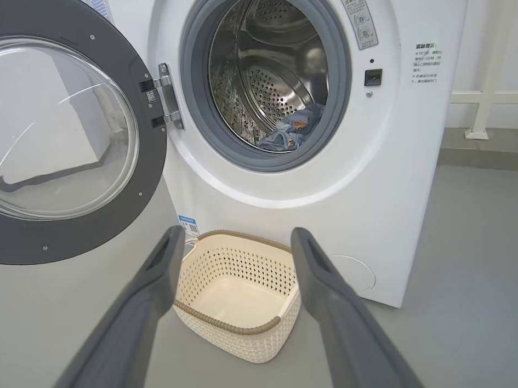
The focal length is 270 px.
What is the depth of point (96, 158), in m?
0.447
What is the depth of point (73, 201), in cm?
44.6
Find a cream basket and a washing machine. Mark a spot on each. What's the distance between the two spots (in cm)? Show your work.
Cream basket: at (235, 290), depth: about 62.3 cm
Washing machine: at (388, 174), depth: about 37.8 cm
Gap across the image: about 33.1 cm
Depth gap = 62.3 - 37.8 = 24.5 cm
Total distance = sqrt(gap across the image^2 + depth gap^2) = sqrt(33.1^2 + 24.5^2) = 41.2 cm
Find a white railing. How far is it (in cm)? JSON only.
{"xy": [498, 97], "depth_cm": 76.8}
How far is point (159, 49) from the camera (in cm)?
49.3
